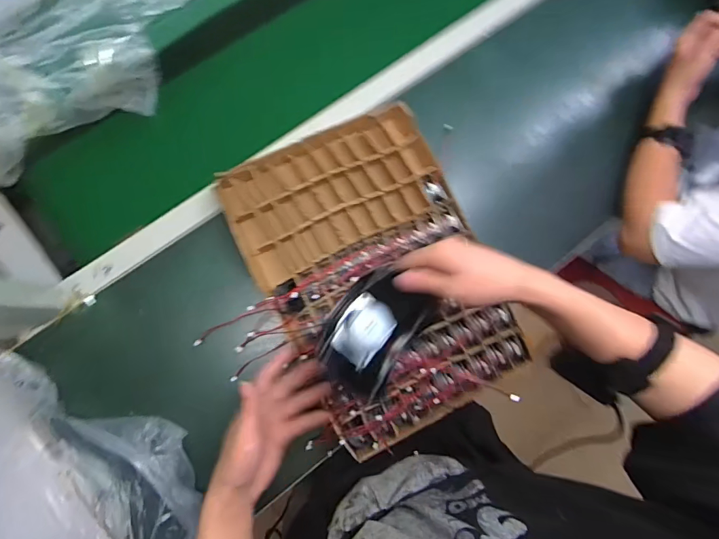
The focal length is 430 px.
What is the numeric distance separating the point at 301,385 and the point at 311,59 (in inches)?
24.86

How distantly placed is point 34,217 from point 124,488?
1.480ft

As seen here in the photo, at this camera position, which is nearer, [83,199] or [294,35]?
[83,199]

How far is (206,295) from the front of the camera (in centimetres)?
62.6

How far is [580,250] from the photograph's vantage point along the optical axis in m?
0.719

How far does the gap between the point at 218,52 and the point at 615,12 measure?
32.04 inches

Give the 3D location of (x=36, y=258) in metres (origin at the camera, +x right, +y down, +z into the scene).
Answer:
(-0.527, -0.018, 0.700)

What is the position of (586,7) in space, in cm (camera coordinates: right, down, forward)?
(49.0, -56.4, 92.5)

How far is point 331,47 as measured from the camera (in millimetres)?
812

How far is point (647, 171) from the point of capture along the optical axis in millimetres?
691

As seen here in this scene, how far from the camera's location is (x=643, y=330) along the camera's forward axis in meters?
0.373

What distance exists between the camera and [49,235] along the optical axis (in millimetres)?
703

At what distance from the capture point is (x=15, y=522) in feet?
1.897

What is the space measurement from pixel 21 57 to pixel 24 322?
40.3cm

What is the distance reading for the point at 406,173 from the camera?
0.665m

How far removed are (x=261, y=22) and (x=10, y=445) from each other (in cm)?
76.1

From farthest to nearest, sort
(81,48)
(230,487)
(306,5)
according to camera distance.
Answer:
(306,5) > (81,48) > (230,487)

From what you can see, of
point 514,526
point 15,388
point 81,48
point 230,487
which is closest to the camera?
point 514,526

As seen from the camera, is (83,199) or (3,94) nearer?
(3,94)

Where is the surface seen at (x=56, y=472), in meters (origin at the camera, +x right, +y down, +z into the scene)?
(-0.413, 0.276, 0.585)

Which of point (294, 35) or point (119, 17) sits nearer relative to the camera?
point (119, 17)

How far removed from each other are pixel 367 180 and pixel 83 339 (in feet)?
1.528

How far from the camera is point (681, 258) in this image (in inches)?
26.26
